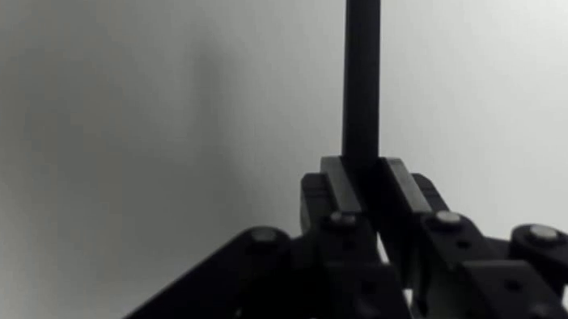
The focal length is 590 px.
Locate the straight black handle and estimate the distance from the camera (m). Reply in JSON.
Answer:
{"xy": [363, 56], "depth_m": 0.171}

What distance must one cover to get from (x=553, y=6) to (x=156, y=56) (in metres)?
0.195

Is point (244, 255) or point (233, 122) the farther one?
point (233, 122)

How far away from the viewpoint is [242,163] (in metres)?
0.316

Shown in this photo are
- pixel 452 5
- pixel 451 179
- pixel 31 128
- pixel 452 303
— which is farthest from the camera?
pixel 31 128

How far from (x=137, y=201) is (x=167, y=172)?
2.5 cm

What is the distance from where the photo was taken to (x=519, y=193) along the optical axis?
300mm

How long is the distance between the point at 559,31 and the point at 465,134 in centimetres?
6.3

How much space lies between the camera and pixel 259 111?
1.008ft

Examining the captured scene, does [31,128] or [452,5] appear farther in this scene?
[31,128]

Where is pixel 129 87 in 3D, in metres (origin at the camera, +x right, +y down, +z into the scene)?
(-0.083, -0.039, 0.313)

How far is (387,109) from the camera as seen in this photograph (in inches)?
11.75

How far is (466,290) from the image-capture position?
0.347 ft

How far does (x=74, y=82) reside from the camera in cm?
31.6

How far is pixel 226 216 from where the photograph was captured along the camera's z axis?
325 millimetres

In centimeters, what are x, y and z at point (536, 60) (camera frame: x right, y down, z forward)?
(11.9, -4.7, 28.3)

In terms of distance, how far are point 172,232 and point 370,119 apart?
0.188m

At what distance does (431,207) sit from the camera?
5.66 inches
